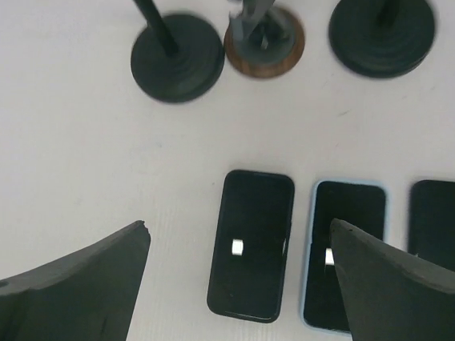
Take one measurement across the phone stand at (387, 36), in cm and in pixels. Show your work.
Real size: about 10.6 cm
Endpoints: (329, 36), (433, 36)
Size in the image = 433 - 329 = 104 px
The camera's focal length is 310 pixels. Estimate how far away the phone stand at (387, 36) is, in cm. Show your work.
Depth = focal length * real size / size in the image = 310 * 10.6 / 104 = 31.6 cm
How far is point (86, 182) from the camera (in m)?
0.367
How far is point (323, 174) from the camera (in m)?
0.331
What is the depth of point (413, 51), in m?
0.325
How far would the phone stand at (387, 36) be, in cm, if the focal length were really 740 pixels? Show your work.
Depth = focal length * real size / size in the image = 740 * 10.6 / 104 = 75.4 cm
